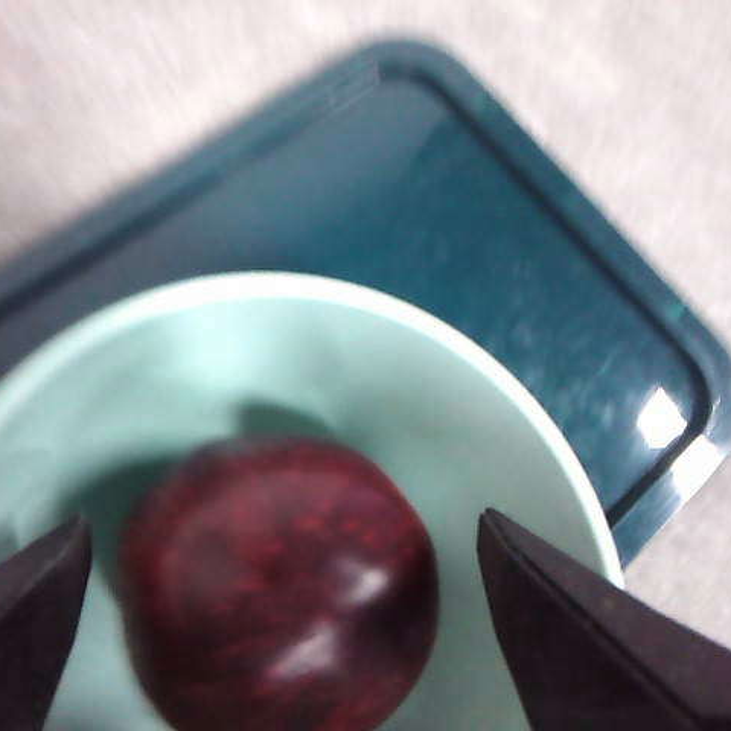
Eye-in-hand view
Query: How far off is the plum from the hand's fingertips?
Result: About 1.2 cm
